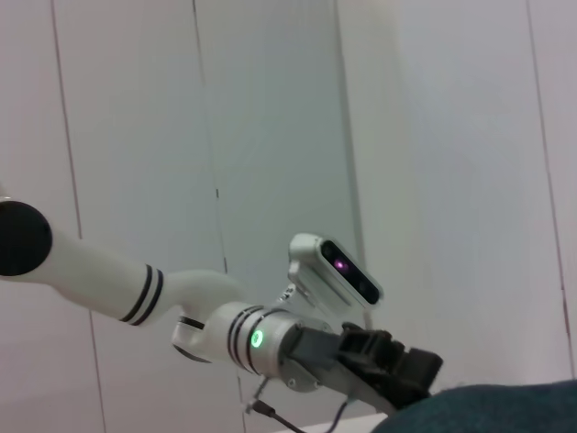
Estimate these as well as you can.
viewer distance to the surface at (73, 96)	1.50 m.
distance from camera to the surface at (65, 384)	1.51 m.
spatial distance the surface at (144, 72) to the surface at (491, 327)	1.10 m.
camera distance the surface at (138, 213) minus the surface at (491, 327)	0.62 m.
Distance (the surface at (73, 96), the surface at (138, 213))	0.35 m.
